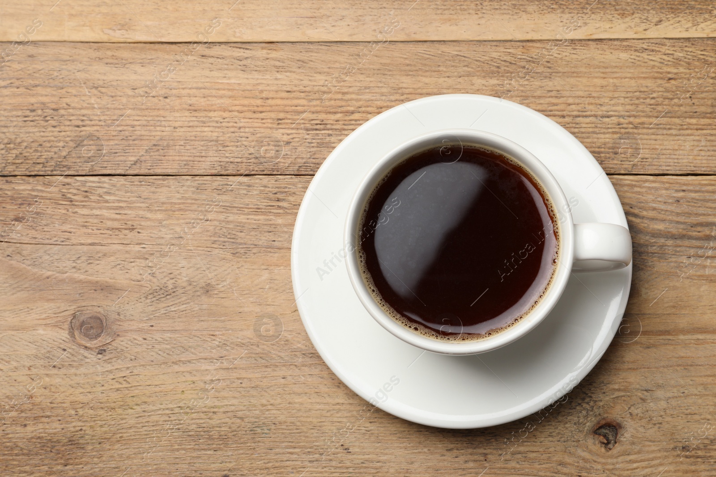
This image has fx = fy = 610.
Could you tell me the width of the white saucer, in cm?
15.4

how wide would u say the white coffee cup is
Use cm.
8.8

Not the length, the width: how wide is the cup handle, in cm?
2.3

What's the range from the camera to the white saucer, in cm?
28.5

